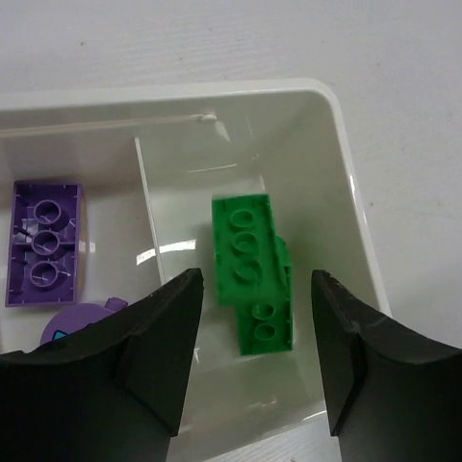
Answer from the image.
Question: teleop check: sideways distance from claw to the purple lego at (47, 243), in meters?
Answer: left by 0.112

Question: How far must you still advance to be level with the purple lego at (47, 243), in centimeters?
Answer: 3.8

